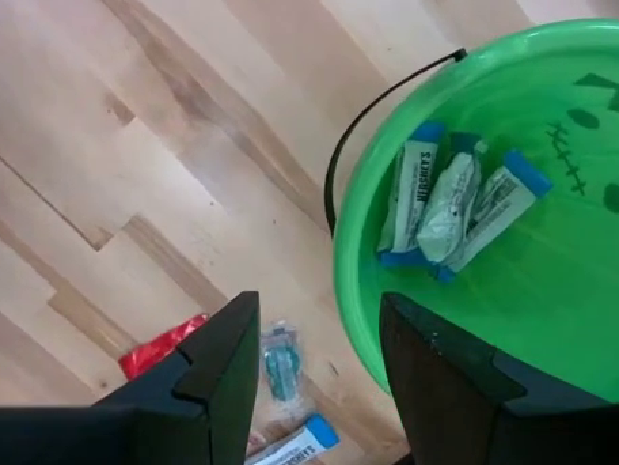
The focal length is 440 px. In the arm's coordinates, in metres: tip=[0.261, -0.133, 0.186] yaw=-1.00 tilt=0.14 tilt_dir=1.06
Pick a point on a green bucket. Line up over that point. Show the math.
Green bucket: at (618, 313)
Going straight down, the gripper lands at: (328, 254)
Offset right in the image ≈ 0.142 m
Offset up in the image ≈ -0.039 m
Image right, in the arm's axes = (cos(yaw), sin(yaw)) = (cos(-1.00), sin(-1.00)) = (0.540, -0.841)
Image up, in the arm's axes = (-sin(yaw), cos(yaw)) = (0.841, 0.540)
Move = offset right × image right + offset up × image up = 0.142 × (0.540, -0.841) + (-0.039) × (0.841, 0.540) = (0.044, -0.140) m
Target = tip + move = (0.261, -0.133) + (0.044, -0.140) = (0.305, -0.273) m
Length of the move = √(0.044² + (-0.140)²) = 0.147 m
Lined up already (within 0.02 m)? 0.147 ≥ 0.02, so no
